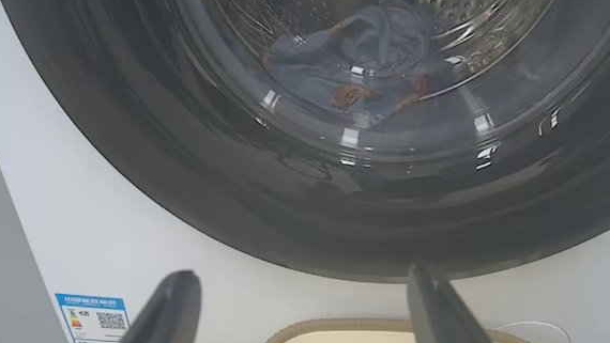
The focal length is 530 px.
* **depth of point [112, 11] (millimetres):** 315
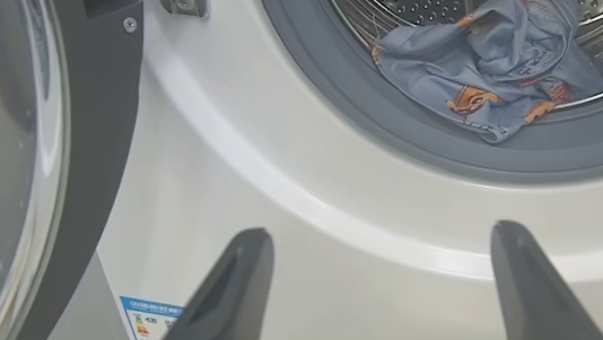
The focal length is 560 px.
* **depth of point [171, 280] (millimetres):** 456
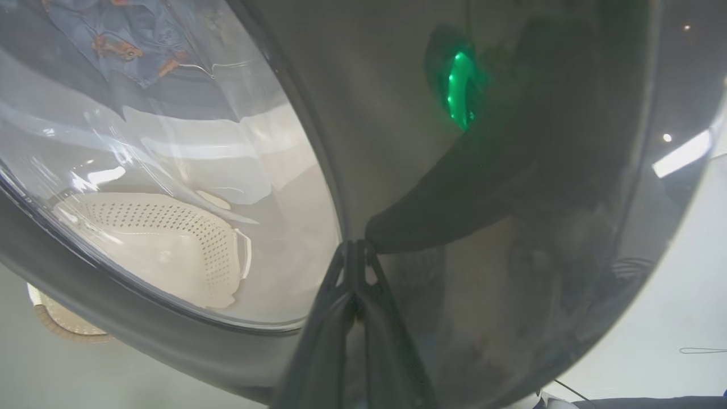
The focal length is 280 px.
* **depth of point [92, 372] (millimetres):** 407
